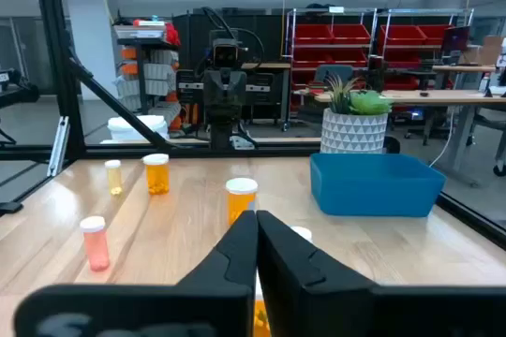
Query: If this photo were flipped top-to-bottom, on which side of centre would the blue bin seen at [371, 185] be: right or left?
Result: right
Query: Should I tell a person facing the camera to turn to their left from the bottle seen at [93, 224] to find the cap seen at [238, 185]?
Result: yes
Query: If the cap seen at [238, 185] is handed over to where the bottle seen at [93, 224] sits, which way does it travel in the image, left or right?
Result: left
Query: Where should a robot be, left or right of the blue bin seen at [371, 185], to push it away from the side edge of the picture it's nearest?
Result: right
